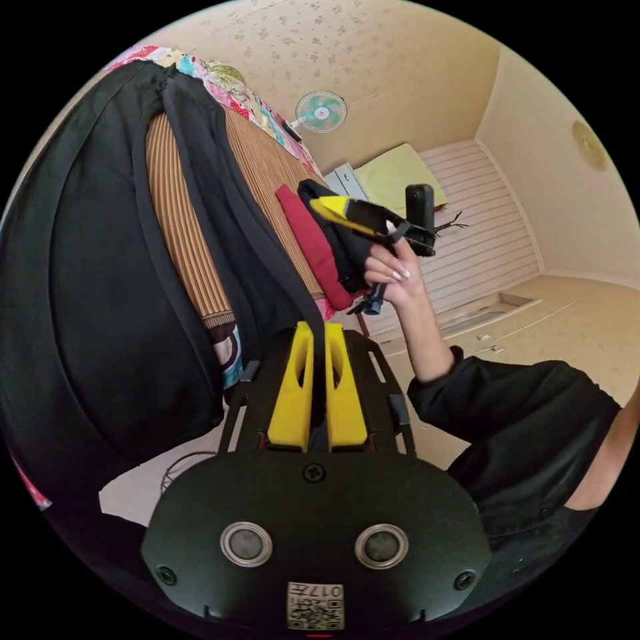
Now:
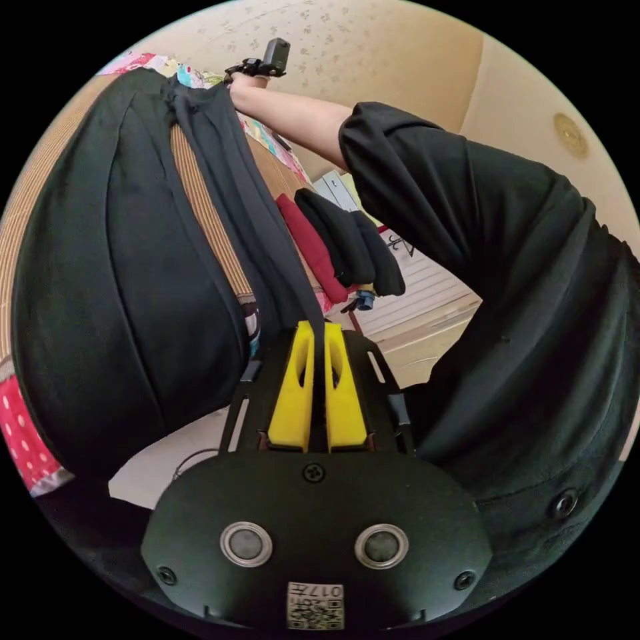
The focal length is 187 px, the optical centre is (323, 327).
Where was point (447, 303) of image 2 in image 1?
[456, 307]
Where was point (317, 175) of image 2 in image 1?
[329, 168]
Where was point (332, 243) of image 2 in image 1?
[336, 242]
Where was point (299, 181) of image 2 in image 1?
[307, 173]
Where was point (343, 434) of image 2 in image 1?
on the gripper
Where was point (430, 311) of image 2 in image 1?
[439, 314]
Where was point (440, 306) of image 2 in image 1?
[450, 309]
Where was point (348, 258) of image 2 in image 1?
[353, 260]
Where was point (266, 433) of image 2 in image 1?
on the gripper
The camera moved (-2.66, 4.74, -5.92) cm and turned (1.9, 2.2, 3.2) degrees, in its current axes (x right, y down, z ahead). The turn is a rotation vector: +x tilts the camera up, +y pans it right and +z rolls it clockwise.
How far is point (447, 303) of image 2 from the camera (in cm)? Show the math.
Match in image 1: (456, 307)
Lens distortion: too large to triangulate
Depth by eye ≈ 281.2 cm
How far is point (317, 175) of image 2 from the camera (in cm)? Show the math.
Match in image 1: (329, 168)
Lens distortion: too large to triangulate
Depth by eye ≈ 221.7 cm
